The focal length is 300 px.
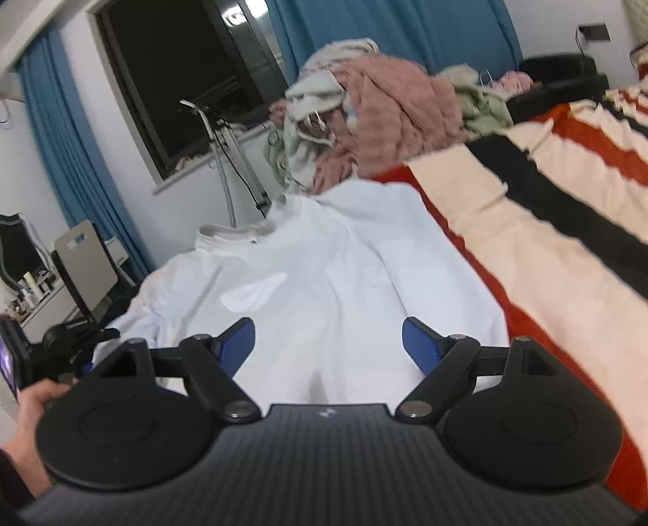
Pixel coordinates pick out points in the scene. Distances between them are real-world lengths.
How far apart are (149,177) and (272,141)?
0.88 metres

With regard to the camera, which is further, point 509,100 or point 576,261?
point 509,100

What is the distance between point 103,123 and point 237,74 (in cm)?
92.6

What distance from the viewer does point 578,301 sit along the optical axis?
0.18 metres

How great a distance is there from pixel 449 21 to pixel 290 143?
4.109ft

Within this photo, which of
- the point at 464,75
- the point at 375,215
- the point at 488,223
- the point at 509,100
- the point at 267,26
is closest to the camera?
the point at 488,223

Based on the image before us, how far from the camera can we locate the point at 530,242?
10.73 inches

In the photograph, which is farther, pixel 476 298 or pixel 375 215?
pixel 375 215

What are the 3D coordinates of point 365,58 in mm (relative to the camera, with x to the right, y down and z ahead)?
(140, -749, 992)

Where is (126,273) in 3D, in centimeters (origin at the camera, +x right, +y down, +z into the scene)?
(-127.7, 14.1, 158.7)

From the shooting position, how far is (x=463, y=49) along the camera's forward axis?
134.2cm

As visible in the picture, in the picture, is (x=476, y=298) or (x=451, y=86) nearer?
(x=476, y=298)

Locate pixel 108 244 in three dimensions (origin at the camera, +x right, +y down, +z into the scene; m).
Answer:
(-1.313, -0.039, 1.446)

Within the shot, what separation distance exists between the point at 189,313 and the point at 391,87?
0.96 meters

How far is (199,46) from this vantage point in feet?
4.49

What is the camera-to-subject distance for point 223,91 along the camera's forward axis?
152.1 centimetres

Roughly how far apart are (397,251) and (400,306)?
8.1cm

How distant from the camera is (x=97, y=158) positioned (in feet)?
4.62

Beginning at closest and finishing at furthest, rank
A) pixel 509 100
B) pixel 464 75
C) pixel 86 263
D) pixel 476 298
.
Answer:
1. pixel 476 298
2. pixel 509 100
3. pixel 86 263
4. pixel 464 75

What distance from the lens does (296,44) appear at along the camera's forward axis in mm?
1273

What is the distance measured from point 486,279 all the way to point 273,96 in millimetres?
1678

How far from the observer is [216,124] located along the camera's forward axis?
1.20 m

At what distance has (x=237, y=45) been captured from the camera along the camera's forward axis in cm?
140.3
